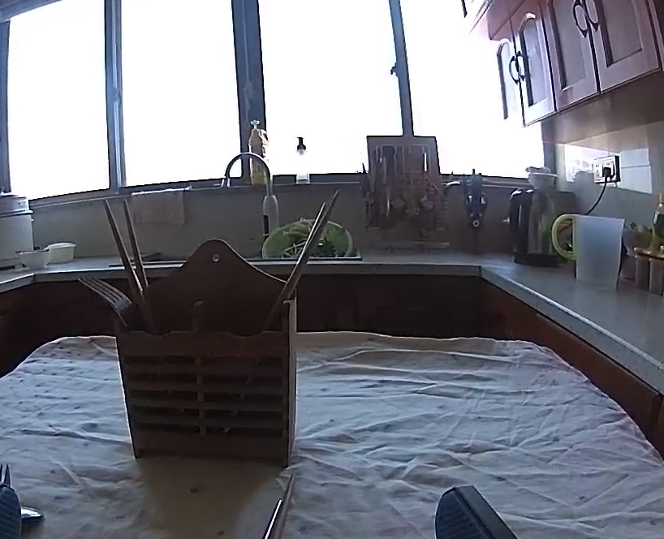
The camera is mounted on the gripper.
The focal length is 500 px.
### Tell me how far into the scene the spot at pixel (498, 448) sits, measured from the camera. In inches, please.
16.6 in

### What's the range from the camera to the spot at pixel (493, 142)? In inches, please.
81.8 in

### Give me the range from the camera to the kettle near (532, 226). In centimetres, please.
143.4 cm

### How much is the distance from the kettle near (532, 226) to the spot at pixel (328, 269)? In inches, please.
25.2 in

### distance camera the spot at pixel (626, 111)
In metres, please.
1.208 m

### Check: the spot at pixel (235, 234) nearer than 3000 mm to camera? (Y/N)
Y

